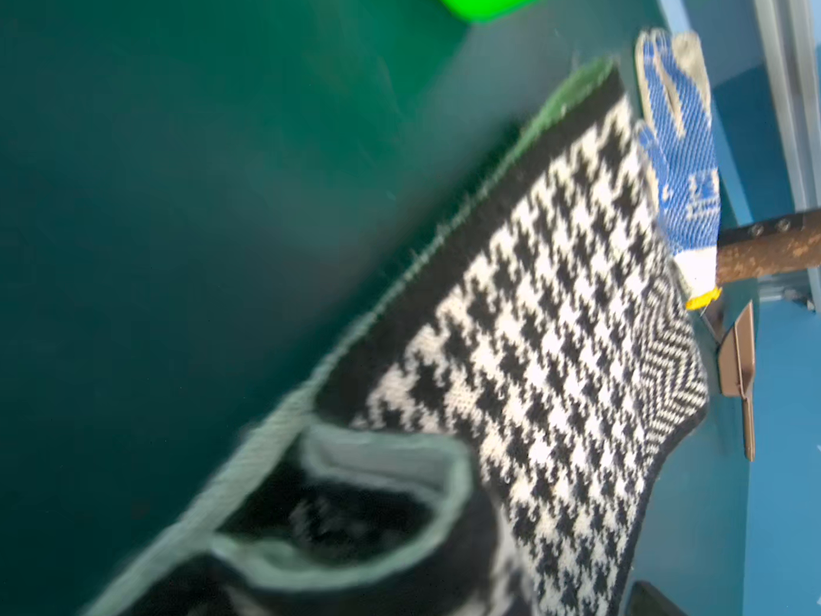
In this camera frame, the fingers aim at the cloth at (525, 348) once they move up.
The off-center distance of the glove at (675, 132) from the gripper centerline is 7.9 in to the right.
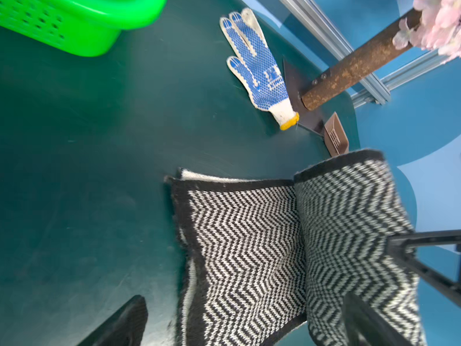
In this camera frame, the fingers aim at the basket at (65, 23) once they move up.
The off-center distance of the cloth at (285, 242) from the gripper centerline is 2.5 in to the right.
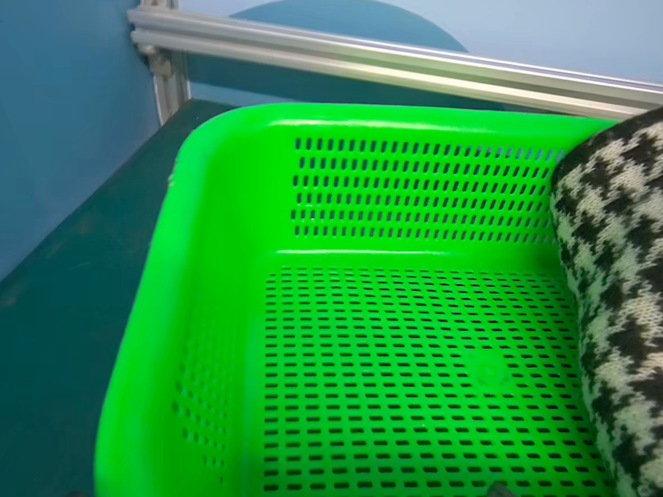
The off-center distance of the basket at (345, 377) from the gripper centerline is 1.3 in to the right.
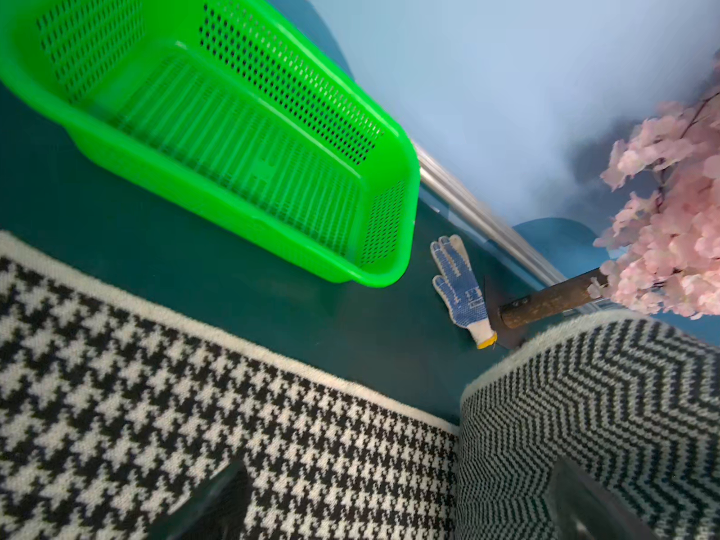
The off-center distance of the basket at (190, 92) from the gripper centerline is 9.7 in to the left.
